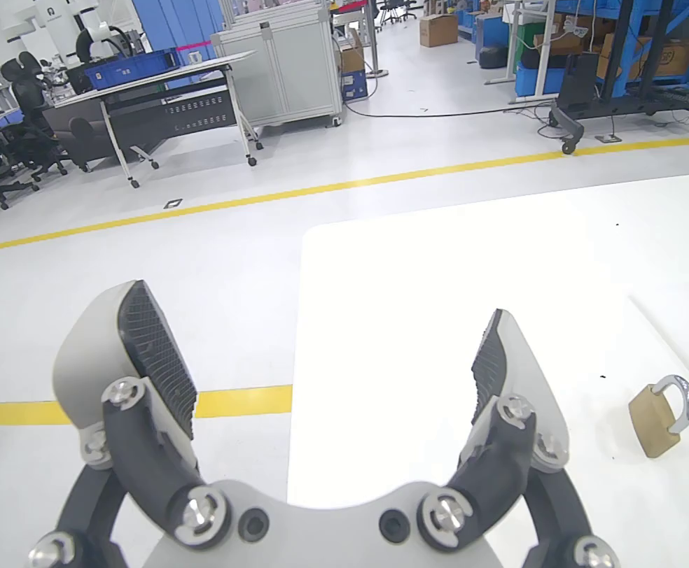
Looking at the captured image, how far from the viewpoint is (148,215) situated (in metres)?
2.238

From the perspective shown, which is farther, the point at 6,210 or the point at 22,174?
the point at 22,174

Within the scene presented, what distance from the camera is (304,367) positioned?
1.097 ft

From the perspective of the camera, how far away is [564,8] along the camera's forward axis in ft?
8.466

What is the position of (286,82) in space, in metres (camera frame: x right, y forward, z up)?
(-0.498, 2.850, 1.718)

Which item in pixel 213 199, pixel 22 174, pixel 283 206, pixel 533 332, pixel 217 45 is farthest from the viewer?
pixel 22 174

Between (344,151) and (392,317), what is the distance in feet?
7.839

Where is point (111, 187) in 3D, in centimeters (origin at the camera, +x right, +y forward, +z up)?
(-196.4, 270.8, 81.6)

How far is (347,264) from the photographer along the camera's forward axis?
0.438 metres

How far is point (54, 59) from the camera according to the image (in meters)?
2.789

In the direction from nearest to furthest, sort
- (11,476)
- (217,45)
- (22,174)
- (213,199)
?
(11,476)
(213,199)
(217,45)
(22,174)

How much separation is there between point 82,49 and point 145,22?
4.775 ft

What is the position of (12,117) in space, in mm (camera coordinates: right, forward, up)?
(-3244, 2966, 1645)

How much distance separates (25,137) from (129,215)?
77.42 inches

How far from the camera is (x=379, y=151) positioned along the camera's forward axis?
2437mm

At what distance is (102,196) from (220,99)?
1255 mm

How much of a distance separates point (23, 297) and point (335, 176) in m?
1.985

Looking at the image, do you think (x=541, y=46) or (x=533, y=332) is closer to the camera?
(x=533, y=332)

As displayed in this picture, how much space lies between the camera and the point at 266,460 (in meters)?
0.944

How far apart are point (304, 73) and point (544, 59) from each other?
192.6 cm

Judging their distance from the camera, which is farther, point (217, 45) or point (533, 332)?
point (217, 45)

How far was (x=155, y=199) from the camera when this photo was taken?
2.400 m

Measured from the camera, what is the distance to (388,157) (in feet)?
7.723
